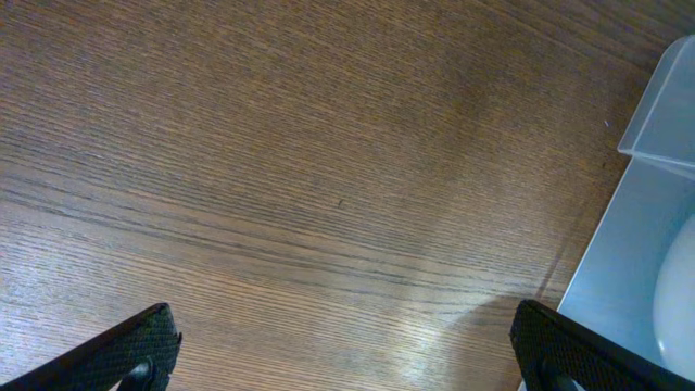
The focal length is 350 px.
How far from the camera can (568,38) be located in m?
0.190

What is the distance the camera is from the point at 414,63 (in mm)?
181

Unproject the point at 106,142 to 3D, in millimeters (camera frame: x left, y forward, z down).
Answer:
(117, 169, -26)

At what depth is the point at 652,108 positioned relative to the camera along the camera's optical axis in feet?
0.675

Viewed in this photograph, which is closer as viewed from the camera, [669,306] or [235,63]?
[235,63]

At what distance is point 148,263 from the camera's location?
185mm

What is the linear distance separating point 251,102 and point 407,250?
117mm

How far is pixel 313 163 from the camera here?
0.608 ft

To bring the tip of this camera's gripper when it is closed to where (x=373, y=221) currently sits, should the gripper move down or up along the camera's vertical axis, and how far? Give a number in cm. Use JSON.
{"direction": "up", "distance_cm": 2.0}

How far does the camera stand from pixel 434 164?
19.5 cm

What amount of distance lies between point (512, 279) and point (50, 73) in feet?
0.882

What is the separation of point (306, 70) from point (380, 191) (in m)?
0.074

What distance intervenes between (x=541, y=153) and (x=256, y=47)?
0.166 metres

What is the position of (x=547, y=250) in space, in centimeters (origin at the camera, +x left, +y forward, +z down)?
(-12.4, 21.9, 3.4)

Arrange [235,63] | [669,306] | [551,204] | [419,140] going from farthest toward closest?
[669,306]
[551,204]
[419,140]
[235,63]

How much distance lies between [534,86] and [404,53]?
76 mm

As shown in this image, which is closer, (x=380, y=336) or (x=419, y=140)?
(x=419, y=140)

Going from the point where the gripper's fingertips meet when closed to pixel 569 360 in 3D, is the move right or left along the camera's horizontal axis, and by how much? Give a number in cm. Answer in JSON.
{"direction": "right", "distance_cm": 4.7}

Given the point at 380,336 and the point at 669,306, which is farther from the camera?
the point at 669,306

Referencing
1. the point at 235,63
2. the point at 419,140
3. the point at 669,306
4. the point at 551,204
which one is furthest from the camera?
the point at 669,306

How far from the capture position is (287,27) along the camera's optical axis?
0.168m

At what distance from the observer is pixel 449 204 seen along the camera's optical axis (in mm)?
202

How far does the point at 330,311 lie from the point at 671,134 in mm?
231

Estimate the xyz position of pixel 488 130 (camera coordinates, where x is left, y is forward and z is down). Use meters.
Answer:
(-0.077, 0.195, -0.036)

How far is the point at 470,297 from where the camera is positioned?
21.9cm

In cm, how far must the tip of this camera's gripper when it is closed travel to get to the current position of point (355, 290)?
11.3

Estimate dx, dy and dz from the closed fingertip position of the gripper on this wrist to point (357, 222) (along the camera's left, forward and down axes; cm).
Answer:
(-0.6, 10.1, -2.0)
